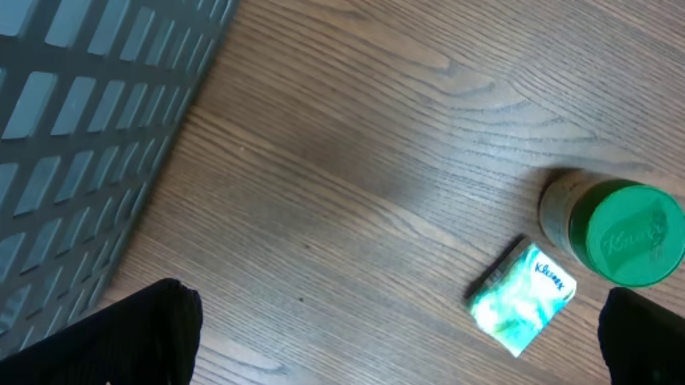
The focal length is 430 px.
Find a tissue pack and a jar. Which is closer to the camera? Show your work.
Tissue pack: at (525, 300), depth ≈ 32.1 cm
Jar: at (615, 233), depth ≈ 26.4 cm
Depths: 26.4 < 32.1
Answer: jar
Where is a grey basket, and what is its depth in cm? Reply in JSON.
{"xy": [77, 74], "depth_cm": 16.7}
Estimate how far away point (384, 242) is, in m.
0.347
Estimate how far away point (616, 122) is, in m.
0.343
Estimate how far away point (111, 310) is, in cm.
7.5
